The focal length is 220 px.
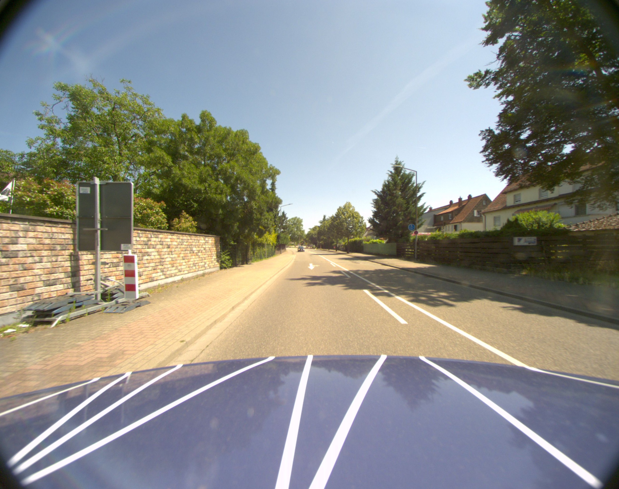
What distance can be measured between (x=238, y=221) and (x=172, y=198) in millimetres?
3822

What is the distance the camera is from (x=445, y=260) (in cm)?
1688

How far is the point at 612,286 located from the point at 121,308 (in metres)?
15.1

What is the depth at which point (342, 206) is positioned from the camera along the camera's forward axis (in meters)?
38.9

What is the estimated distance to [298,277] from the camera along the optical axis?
11.3 metres

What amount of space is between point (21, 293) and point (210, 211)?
8.16 m

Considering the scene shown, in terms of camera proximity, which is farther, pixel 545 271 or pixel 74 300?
pixel 545 271

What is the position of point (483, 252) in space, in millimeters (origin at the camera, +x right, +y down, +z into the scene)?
(9777, 323, 12313)

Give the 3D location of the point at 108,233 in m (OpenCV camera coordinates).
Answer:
(-4.62, -0.31, 4.96)

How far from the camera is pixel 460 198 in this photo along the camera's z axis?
46706mm

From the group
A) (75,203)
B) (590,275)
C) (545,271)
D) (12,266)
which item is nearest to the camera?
(12,266)

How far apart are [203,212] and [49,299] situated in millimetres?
8588

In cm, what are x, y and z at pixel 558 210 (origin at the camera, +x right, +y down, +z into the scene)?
(2835, -413, 2483)

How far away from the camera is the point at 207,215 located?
12635 millimetres

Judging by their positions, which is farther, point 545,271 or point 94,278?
point 545,271

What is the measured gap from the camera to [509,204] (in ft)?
102

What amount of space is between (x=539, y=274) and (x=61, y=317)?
16.4 meters

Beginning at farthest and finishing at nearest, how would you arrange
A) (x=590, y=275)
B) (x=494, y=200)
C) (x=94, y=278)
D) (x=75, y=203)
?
(x=494, y=200), (x=590, y=275), (x=94, y=278), (x=75, y=203)

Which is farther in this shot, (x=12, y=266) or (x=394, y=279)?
(x=394, y=279)

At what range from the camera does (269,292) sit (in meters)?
7.87

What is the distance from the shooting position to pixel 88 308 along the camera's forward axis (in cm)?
463

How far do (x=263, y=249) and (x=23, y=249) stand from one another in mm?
19701

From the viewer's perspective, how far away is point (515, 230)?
36.8 ft
